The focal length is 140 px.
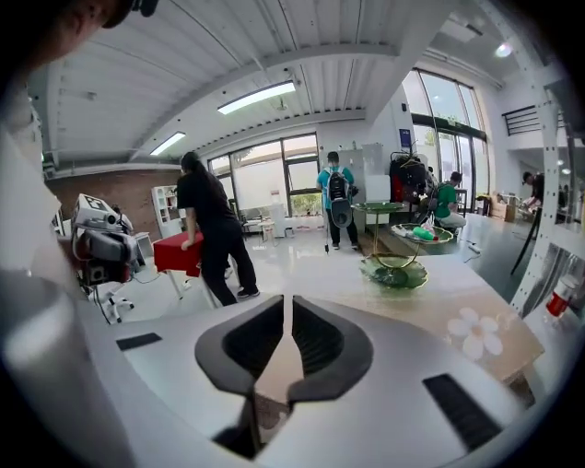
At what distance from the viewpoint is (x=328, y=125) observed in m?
2.72

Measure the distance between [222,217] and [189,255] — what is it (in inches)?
17.33

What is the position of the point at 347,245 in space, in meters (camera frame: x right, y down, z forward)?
(1.048, 0.221, 2.540)

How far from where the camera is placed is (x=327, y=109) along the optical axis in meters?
2.45

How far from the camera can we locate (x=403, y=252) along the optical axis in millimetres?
1617

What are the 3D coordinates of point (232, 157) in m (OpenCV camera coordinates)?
(-1.847, -2.372, 3.753)

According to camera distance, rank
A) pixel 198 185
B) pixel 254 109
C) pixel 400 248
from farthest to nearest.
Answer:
pixel 254 109
pixel 400 248
pixel 198 185

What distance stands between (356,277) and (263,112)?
3467 mm

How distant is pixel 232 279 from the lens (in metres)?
1.89

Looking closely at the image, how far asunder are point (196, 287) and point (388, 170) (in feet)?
14.14

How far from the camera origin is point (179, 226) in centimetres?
371.5

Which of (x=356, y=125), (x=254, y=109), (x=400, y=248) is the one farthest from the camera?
(x=356, y=125)

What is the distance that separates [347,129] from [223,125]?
292.8 centimetres

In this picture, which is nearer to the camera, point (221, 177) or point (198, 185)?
point (198, 185)

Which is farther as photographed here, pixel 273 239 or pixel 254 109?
pixel 273 239

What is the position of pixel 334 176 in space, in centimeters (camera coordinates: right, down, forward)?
(67.1, -90.7, 205.0)

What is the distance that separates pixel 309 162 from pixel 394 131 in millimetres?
2267

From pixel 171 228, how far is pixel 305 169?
4.32 m

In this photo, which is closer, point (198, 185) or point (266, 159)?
point (198, 185)

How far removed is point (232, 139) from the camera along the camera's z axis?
3189 mm

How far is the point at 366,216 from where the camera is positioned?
9.069 feet

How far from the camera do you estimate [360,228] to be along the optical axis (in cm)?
287.8

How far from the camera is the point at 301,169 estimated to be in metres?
3.45
